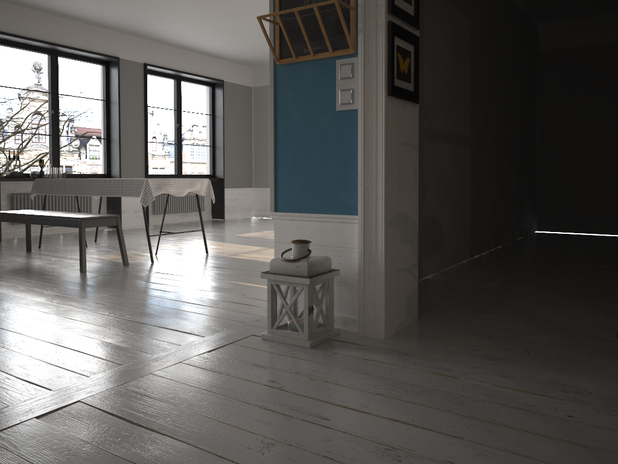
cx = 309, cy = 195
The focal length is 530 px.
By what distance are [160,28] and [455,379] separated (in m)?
7.16

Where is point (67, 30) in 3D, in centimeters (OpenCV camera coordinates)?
(-337, -229, 743)

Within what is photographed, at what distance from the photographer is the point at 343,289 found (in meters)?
2.74

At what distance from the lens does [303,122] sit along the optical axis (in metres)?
2.86

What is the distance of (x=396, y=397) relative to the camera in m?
1.91

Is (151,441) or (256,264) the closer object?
(151,441)

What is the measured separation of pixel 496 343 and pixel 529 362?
10.3 inches

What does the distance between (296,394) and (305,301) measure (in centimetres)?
59

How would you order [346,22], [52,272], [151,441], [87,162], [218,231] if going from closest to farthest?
[151,441], [346,22], [52,272], [218,231], [87,162]

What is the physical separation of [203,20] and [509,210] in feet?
15.8

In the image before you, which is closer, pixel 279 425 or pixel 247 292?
pixel 279 425

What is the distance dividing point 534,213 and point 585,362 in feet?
19.0

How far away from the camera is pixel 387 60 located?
2.57m

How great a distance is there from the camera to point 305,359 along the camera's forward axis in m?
2.31

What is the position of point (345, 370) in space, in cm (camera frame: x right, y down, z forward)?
(15, 71, 218)

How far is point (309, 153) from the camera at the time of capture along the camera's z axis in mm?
2841

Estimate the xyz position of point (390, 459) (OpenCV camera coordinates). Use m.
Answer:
(0.23, 0.73, 1.49)

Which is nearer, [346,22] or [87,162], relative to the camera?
[346,22]

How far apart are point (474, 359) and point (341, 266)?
0.78m

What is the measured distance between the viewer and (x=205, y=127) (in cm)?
5269

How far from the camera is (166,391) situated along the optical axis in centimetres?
196

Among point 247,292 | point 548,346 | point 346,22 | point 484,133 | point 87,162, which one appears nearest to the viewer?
point 548,346

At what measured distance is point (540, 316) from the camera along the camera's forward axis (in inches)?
119
